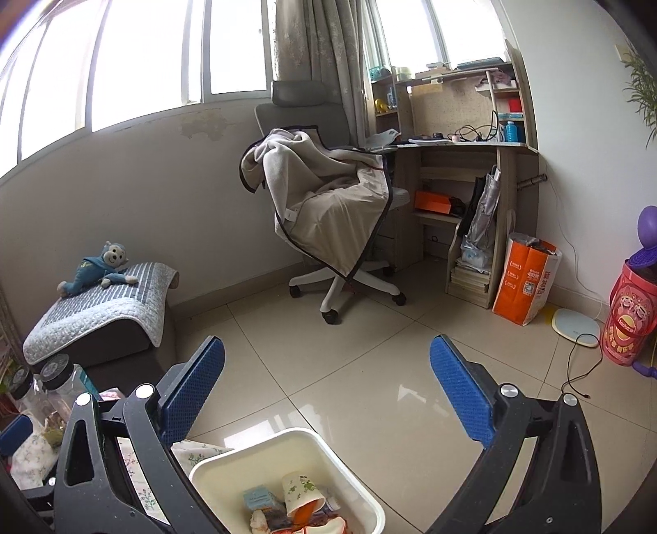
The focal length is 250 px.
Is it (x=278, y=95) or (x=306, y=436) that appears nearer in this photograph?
(x=306, y=436)

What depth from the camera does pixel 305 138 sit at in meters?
0.909

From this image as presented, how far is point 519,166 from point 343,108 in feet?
3.193

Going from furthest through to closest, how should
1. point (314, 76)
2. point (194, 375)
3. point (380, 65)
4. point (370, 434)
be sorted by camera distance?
point (380, 65)
point (314, 76)
point (370, 434)
point (194, 375)

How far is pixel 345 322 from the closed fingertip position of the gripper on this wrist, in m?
0.930

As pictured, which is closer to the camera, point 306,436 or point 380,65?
point 306,436

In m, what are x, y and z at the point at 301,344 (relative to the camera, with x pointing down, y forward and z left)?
(0.287, 0.934, 0.105)

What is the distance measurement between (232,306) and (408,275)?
0.968 metres

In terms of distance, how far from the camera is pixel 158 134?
0.870m

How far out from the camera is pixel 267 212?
1.313 m

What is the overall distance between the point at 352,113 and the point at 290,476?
1.493 meters

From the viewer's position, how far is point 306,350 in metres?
0.899

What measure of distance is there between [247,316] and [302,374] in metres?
0.495

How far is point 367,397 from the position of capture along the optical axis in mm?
671

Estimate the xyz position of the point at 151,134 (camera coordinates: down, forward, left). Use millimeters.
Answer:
(-632, 848, 832)

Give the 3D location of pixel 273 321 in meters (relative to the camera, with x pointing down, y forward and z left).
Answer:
(0.233, 1.094, 0.247)

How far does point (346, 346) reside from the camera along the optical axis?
89.7cm

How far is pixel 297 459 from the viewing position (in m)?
0.332

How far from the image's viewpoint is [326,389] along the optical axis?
718 mm

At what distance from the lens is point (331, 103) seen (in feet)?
3.925

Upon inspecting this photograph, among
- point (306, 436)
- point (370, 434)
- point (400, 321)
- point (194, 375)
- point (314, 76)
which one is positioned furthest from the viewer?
point (314, 76)

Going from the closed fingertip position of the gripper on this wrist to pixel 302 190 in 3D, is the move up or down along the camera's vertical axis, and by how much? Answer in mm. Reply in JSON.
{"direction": "up", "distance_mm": 320}

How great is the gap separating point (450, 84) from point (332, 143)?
0.814m

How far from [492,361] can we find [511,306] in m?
0.284

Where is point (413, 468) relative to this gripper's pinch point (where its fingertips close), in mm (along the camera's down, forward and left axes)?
(438, 312, -201)

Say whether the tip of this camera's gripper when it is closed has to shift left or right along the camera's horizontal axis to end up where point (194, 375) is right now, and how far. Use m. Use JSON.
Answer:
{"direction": "left", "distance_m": 0.054}

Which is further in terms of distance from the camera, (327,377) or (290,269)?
(290,269)
